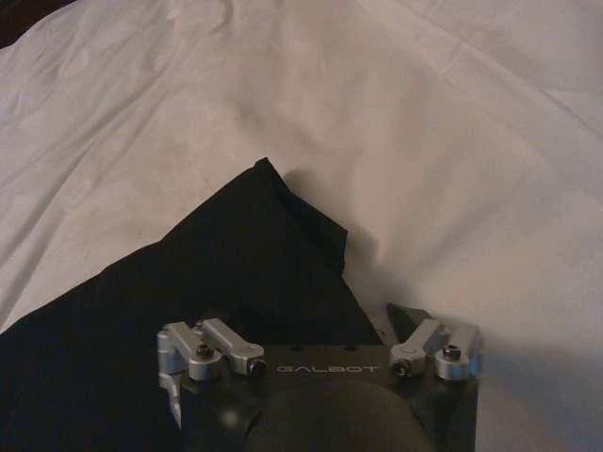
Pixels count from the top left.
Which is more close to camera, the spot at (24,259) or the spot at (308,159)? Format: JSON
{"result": "spot at (308,159)"}
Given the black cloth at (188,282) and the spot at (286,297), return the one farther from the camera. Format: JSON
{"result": "black cloth at (188,282)"}
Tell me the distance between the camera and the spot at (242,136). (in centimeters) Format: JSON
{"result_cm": 34.3}
